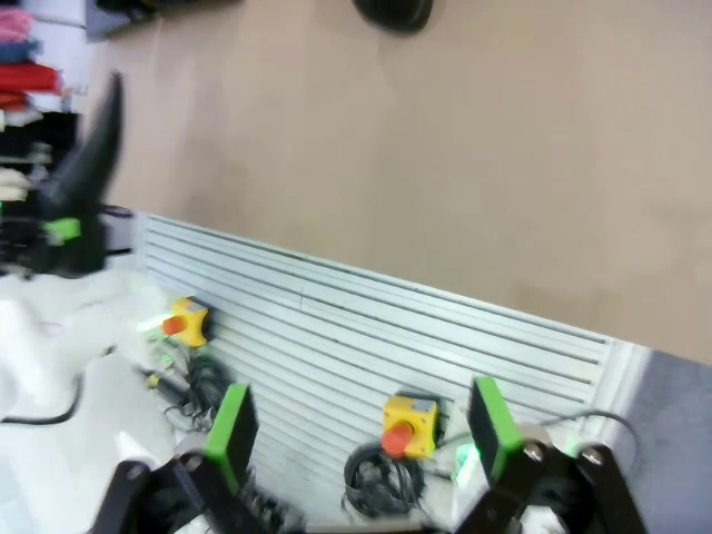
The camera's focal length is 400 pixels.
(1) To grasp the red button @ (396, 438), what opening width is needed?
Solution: 3.7 centimeters.
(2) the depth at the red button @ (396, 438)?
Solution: 51.8 centimeters.
